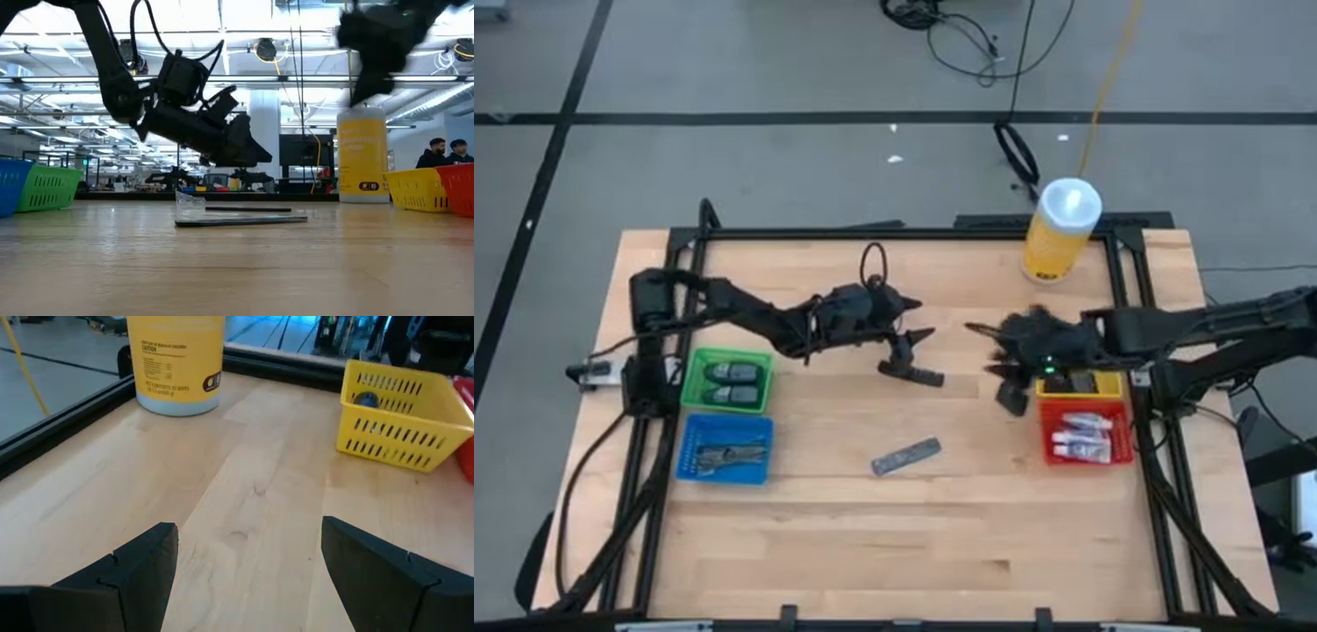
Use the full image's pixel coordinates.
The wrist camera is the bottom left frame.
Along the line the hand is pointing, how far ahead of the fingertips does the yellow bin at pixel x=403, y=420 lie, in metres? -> 0.155 metres
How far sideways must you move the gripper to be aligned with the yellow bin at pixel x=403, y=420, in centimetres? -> 14.9 centimetres right
